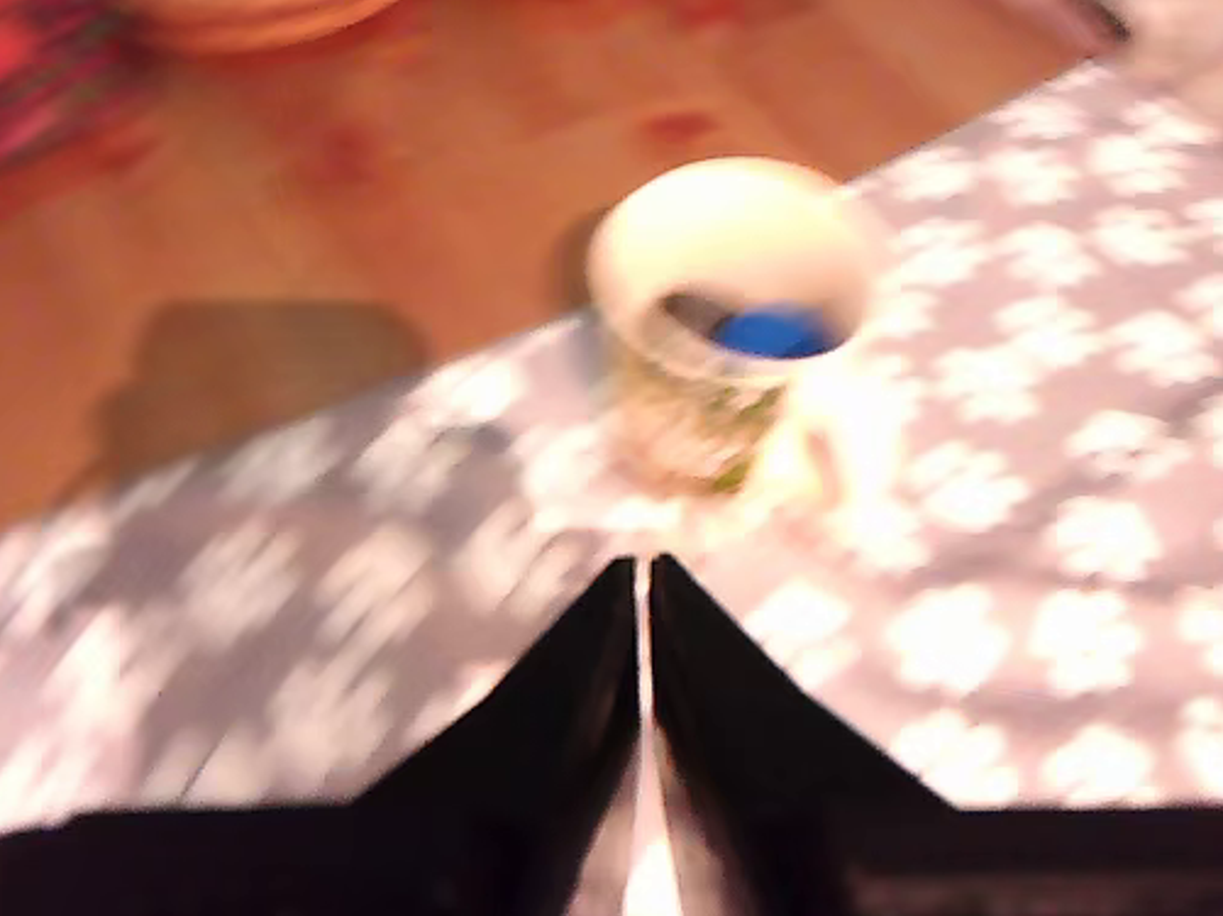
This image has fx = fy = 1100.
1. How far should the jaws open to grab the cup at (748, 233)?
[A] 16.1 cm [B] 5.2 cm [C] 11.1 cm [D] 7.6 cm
D
